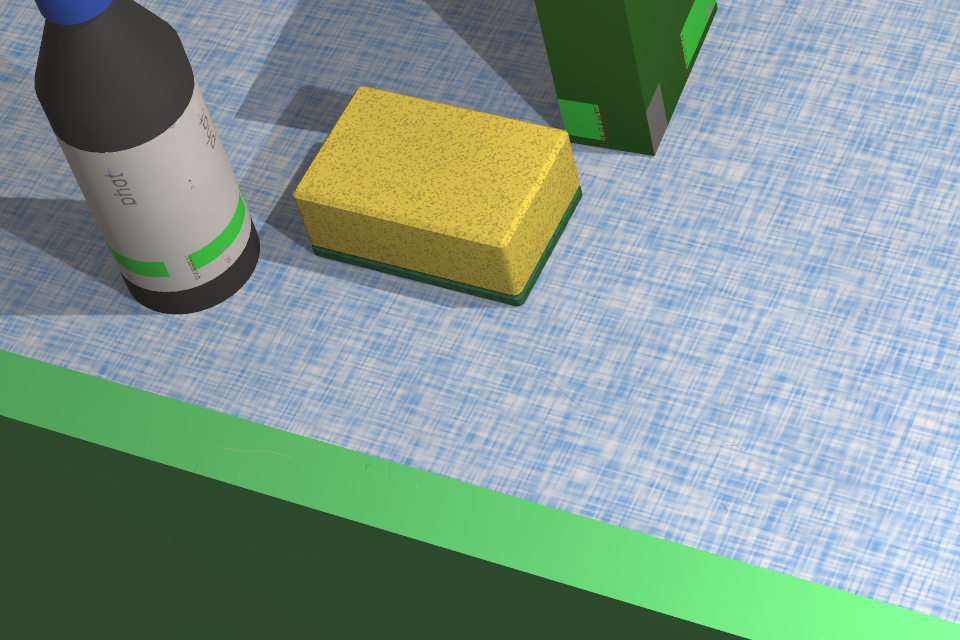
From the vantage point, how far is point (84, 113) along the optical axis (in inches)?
36.75

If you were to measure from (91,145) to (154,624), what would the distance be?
0.24m

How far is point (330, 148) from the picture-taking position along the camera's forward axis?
1010 mm

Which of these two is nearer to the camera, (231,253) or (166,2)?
(231,253)

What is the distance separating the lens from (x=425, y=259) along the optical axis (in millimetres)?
994

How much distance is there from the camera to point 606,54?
3.240ft

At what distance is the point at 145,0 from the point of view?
3.755ft

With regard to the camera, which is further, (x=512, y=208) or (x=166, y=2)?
(x=166, y=2)

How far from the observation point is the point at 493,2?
110.2cm

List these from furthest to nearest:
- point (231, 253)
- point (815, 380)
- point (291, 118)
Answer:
1. point (291, 118)
2. point (231, 253)
3. point (815, 380)

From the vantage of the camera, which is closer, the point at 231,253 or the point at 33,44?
the point at 231,253

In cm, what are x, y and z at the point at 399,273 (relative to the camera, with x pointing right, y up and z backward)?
(-3.2, 1.9, -101.1)

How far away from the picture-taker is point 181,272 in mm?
1003

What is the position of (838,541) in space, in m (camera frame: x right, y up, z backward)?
(0.128, -0.079, -0.899)

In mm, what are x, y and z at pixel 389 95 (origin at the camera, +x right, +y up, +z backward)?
(-37, 91, -1022)

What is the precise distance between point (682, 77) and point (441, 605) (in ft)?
1.39

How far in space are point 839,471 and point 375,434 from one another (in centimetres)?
17.9

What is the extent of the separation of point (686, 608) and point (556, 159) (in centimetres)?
39.3

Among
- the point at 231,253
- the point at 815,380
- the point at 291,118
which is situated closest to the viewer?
the point at 815,380

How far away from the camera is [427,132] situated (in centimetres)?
100.6

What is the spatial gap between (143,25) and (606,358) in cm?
21.6

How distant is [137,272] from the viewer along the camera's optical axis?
1008 millimetres

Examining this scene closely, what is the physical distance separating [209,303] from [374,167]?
3.51 inches
